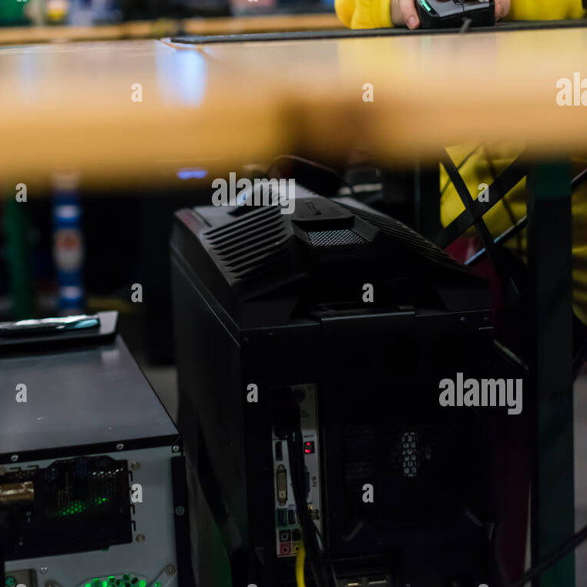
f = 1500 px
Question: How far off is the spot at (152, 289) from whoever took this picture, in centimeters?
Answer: 323.9 centimeters

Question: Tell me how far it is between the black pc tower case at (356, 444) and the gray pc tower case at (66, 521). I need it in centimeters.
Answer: 27.4 centimeters

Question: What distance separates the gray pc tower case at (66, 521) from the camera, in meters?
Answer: 1.347 meters

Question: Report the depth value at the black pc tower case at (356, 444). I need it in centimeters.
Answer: 139.4 centimeters

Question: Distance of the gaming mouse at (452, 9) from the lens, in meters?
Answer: 1.429 meters

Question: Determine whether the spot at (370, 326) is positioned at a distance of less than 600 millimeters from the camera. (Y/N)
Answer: N

